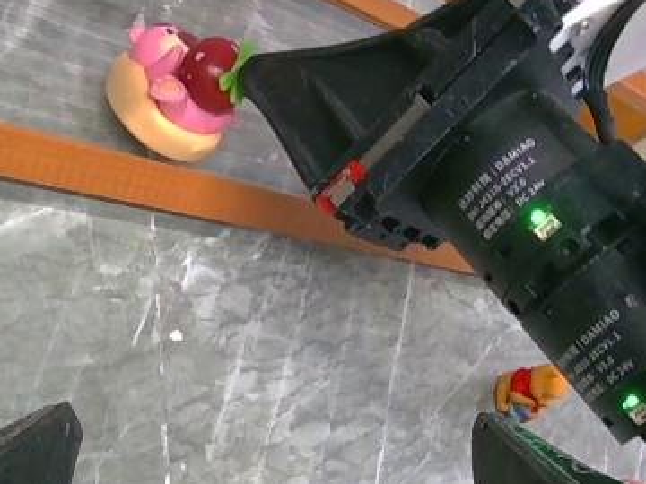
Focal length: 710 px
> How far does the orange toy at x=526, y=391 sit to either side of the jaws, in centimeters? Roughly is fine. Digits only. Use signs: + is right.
15
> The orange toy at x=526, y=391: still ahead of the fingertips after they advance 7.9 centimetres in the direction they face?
yes
